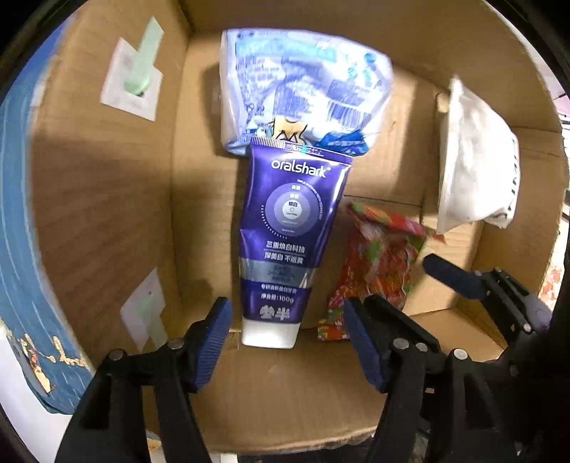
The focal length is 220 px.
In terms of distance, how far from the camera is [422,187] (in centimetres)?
16.1

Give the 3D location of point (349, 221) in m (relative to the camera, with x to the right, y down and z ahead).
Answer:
(0.049, -0.016, 0.164)

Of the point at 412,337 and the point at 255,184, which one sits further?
the point at 255,184

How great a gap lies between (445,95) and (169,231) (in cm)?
27.6

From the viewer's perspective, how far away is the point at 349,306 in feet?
0.34

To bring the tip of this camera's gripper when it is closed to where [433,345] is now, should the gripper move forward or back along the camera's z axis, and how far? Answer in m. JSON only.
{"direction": "back", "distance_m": 0.057}

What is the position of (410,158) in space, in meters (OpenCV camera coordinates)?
(0.104, -0.070, 0.152)

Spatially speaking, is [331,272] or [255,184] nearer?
[255,184]

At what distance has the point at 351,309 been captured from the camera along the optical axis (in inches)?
3.89

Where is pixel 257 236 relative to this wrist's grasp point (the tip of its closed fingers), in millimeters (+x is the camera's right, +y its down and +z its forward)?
(-18, -38, 8)

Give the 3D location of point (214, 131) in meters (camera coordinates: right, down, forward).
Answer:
(-0.051, -0.078, 0.135)

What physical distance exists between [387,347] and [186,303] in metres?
0.17

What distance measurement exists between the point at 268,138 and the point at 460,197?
0.14 m

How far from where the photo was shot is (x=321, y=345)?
0.18 meters

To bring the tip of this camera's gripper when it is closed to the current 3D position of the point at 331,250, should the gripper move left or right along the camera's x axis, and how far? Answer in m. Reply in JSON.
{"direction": "right", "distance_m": 0.036}

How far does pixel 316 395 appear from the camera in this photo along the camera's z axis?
128mm

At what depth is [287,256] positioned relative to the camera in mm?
143

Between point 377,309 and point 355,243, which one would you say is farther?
point 355,243

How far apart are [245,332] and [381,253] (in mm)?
121

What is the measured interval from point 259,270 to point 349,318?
0.228 ft

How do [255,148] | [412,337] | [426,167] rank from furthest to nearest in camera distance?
[426,167], [255,148], [412,337]

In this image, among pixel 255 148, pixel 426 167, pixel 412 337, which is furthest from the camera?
pixel 426 167

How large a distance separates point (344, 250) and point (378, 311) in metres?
0.08

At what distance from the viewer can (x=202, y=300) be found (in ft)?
0.58

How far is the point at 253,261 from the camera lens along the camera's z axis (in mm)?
144

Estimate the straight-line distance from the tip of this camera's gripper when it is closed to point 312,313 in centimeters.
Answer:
7.1

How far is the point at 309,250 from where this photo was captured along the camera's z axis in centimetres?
14.3
